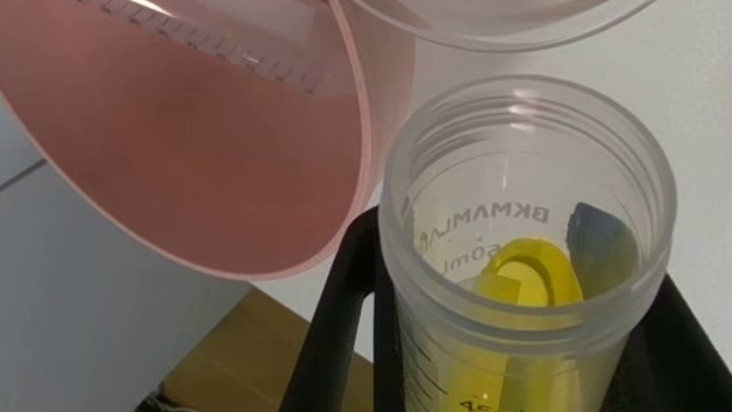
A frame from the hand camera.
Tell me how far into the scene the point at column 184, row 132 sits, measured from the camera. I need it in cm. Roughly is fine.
28cm

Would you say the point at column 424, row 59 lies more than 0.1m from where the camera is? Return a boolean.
true

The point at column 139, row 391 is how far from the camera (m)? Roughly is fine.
0.74m

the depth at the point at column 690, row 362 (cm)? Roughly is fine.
9cm

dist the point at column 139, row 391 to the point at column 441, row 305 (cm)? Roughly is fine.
71cm

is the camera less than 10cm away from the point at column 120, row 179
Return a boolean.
false

